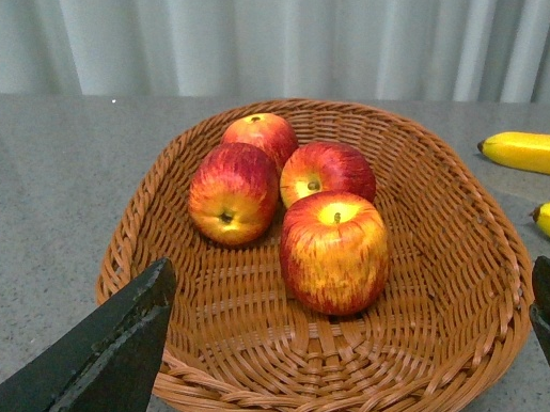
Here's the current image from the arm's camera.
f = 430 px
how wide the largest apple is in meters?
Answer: 0.064 m
